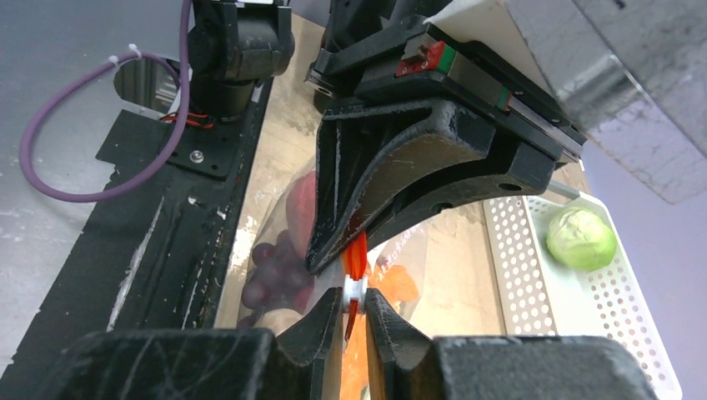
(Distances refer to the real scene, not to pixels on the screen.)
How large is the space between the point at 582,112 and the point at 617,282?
614mm

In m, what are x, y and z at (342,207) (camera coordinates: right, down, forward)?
(-0.008, 0.001, 0.167)

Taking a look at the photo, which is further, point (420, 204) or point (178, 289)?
point (178, 289)

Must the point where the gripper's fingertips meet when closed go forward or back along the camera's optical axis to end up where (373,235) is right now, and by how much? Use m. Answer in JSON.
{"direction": "forward", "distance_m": 0.019}

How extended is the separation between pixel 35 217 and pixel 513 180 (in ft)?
1.18

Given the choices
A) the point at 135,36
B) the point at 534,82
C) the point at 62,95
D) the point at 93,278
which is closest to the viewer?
the point at 534,82

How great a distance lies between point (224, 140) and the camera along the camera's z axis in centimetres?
40.9

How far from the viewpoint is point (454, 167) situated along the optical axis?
0.13 metres

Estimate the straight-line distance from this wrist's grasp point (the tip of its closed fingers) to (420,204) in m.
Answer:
0.05

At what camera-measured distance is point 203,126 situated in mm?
399

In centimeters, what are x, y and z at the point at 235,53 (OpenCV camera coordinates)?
(-11.0, -13.3, 31.7)

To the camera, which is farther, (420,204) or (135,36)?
(135,36)

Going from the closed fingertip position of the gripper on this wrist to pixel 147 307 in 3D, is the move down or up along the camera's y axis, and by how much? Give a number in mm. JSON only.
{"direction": "down", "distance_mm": 50}

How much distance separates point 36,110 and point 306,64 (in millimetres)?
335

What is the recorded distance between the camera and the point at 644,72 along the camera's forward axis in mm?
55

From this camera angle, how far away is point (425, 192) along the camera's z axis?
0.14 meters

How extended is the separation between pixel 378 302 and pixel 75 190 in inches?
12.91

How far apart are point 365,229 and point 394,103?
6.1cm

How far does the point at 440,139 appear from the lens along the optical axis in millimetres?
105

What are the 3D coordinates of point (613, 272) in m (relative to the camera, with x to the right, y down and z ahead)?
(0.391, 0.106, 0.552)

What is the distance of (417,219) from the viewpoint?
0.16 meters

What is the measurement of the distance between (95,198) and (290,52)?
215 mm

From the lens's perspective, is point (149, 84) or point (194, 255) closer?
point (194, 255)

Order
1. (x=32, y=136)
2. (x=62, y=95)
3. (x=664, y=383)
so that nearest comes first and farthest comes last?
1. (x=32, y=136)
2. (x=62, y=95)
3. (x=664, y=383)

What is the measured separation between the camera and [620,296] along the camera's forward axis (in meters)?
0.54

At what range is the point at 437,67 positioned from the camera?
97mm

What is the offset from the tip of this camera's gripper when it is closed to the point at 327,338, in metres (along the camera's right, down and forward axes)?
(-0.005, -0.005, -0.062)
